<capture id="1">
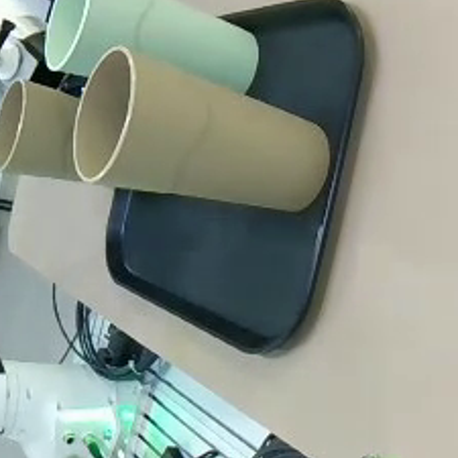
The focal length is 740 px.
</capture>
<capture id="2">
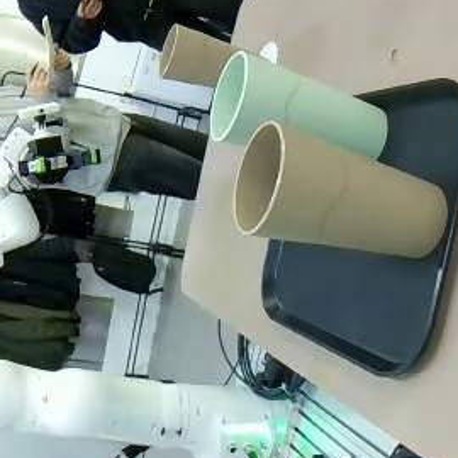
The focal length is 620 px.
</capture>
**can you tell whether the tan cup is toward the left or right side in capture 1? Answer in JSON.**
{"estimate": "left"}

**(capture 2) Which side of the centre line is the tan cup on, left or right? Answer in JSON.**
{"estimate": "right"}

